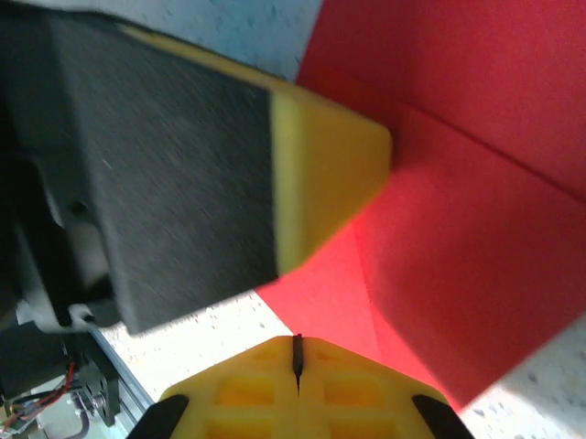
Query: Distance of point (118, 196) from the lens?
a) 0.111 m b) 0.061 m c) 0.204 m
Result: b
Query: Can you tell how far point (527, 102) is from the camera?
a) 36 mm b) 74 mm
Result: b
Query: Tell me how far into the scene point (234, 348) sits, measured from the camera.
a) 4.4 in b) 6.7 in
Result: b
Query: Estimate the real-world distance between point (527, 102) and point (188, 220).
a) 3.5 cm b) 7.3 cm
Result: b
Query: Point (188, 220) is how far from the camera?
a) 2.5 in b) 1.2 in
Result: a
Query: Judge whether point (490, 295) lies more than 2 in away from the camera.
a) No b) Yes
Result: b
